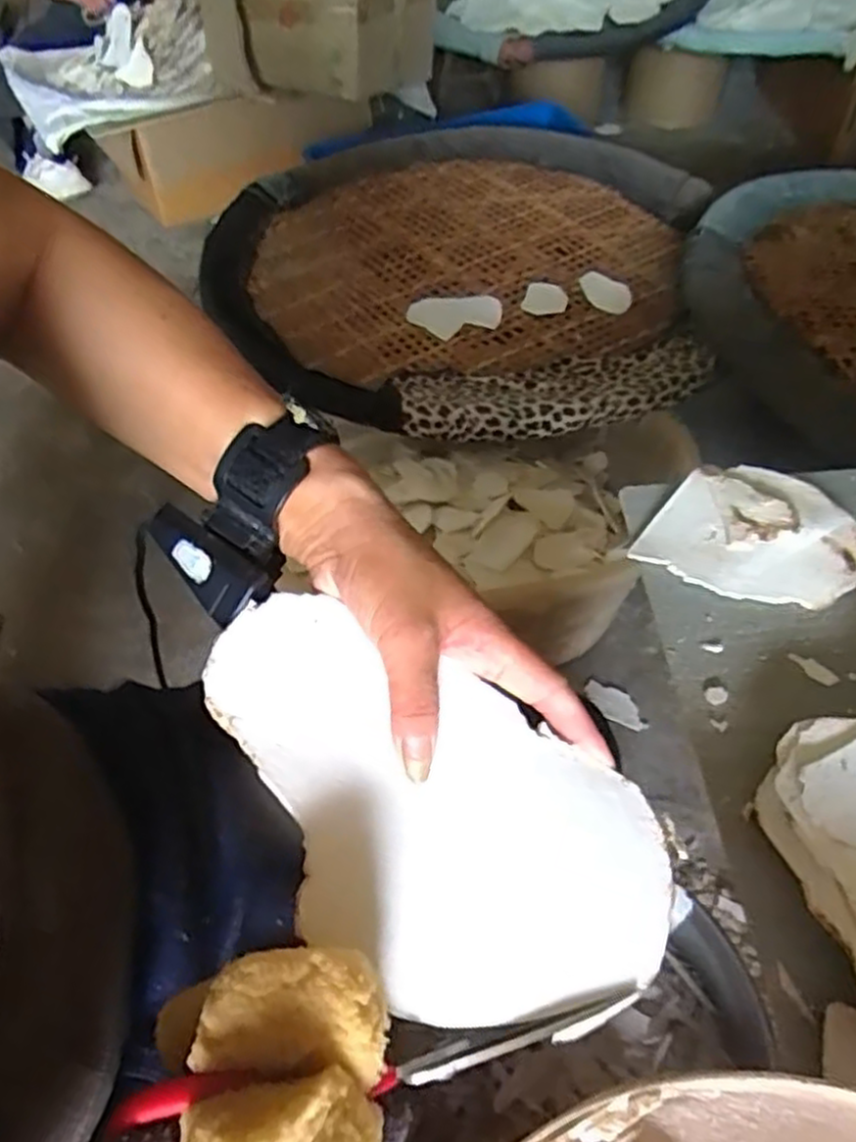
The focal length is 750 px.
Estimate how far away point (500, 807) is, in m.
0.304
